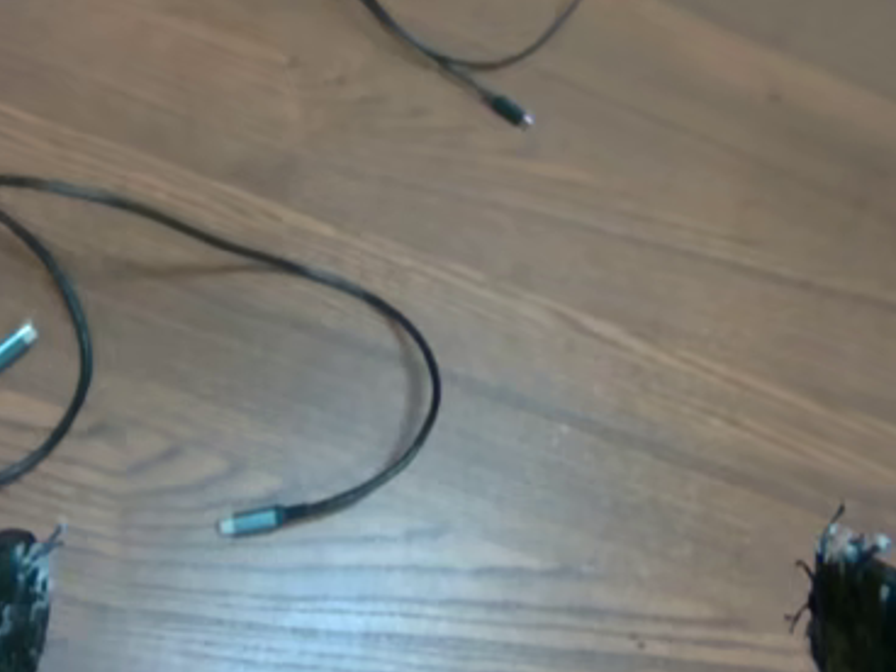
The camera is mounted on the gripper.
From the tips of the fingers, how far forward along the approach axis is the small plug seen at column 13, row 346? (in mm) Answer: 264 millimeters
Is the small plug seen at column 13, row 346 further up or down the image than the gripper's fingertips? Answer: up
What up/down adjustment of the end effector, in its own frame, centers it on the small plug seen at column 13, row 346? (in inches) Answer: down by 4.6 inches
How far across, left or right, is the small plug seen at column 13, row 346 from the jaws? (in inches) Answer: left by 8.2 inches
